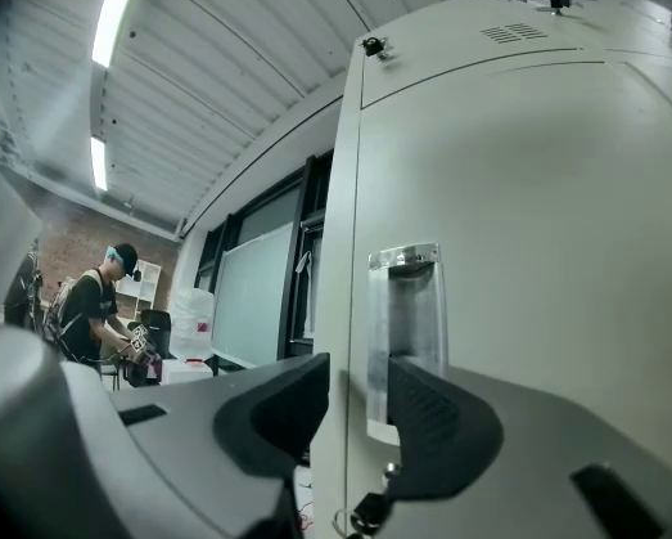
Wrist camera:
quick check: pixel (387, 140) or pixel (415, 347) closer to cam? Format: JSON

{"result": "pixel (415, 347)"}

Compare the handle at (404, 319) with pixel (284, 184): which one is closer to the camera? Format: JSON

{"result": "handle at (404, 319)"}

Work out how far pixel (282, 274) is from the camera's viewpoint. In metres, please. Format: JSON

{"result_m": 1.536}

